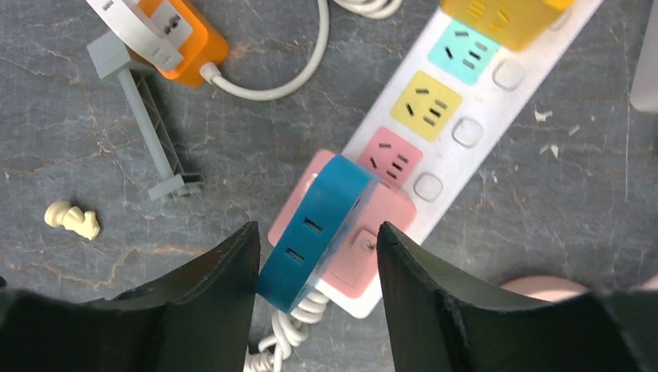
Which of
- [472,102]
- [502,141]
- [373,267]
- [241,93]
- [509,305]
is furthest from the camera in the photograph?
[241,93]

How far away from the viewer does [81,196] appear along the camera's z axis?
0.316 meters

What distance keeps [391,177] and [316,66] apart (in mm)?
104

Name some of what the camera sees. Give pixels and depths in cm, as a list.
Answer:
- white power strip (442, 160): 22.5 cm
- pink plug (386, 212): 19.3 cm
- blue cube plug (321, 212): 12.7 cm

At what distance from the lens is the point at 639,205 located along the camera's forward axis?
0.760ft

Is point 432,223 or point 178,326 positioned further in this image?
point 432,223

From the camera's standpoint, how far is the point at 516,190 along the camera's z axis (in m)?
0.246

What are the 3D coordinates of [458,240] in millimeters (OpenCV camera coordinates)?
(95, 39, 255)

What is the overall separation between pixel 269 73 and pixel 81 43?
0.182 metres

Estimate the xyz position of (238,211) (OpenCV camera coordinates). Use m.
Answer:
(-0.075, 0.021, 0.287)

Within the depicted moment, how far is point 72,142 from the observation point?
315mm

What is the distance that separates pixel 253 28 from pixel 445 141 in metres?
0.173

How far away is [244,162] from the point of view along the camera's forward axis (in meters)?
0.283

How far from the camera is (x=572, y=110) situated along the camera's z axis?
0.236 m

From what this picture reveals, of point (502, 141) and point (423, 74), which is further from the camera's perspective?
point (502, 141)

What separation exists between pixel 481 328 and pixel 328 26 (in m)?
0.251

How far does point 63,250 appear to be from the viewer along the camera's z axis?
12.74 inches

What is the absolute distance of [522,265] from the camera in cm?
24.7
